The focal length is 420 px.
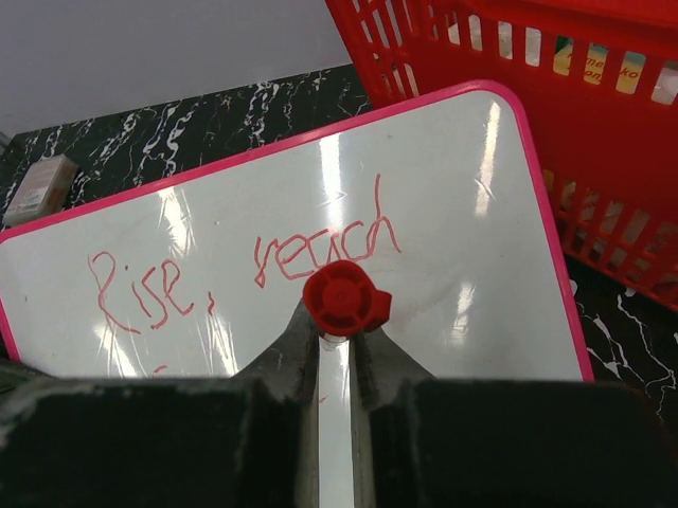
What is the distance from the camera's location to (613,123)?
0.677 feet

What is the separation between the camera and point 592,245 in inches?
11.87

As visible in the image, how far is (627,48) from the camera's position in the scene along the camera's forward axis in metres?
0.161

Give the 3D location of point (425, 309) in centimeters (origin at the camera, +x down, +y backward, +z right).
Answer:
(2.9, -24.0, 4.7)

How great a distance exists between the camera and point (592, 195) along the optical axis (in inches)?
10.41

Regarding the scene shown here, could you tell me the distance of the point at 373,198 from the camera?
23.9 centimetres

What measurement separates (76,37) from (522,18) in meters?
0.635

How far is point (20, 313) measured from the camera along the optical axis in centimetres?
27.0

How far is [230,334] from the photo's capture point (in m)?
0.255

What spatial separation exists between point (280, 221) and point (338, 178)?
43 millimetres

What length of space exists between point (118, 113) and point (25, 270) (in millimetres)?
514

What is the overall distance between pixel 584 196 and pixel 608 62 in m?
0.105

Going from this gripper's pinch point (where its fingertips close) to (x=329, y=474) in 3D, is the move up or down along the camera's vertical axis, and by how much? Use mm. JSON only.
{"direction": "down", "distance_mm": 112}

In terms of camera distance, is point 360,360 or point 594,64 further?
point 594,64

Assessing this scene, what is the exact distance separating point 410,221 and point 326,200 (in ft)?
0.164

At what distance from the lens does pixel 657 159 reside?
8.10 inches

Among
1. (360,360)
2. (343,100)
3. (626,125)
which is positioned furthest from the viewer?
(343,100)

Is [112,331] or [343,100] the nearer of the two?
[112,331]

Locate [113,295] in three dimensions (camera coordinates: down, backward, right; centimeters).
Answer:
(2.4, -26.2, -14.6)

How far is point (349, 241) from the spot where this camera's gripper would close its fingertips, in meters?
0.098

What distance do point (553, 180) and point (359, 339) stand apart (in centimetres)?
23.1

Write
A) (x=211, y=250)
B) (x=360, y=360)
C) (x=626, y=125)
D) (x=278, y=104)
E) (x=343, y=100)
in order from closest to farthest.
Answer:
(x=360, y=360), (x=626, y=125), (x=211, y=250), (x=343, y=100), (x=278, y=104)

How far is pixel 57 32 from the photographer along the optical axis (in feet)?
1.877

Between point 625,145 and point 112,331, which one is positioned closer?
point 625,145

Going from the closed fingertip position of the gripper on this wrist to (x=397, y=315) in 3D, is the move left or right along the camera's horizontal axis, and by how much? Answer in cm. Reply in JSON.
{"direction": "right", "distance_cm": 3.4}

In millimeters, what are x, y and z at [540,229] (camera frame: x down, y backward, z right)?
(-16, -228, 109)

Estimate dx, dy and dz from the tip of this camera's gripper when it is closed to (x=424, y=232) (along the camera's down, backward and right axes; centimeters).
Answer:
(-3.4, -8.7, 4.8)
